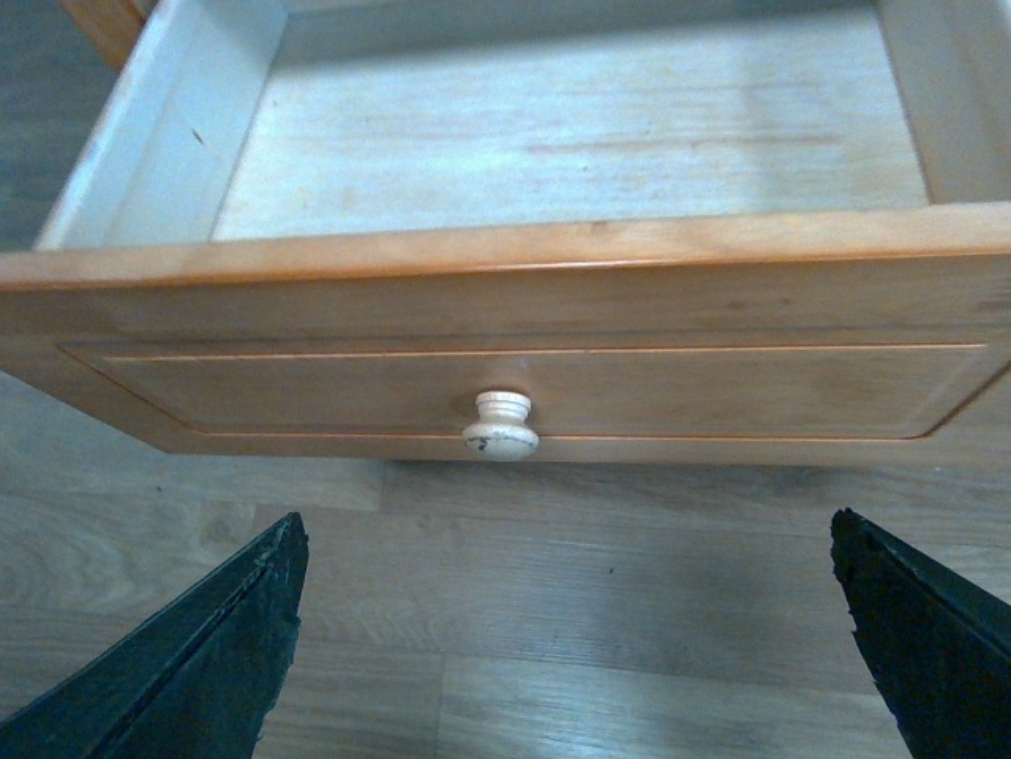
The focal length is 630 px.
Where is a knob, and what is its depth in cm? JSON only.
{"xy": [499, 435], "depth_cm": 20.2}
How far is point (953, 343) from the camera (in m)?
0.166
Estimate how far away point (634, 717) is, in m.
0.462
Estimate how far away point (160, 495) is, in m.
0.610
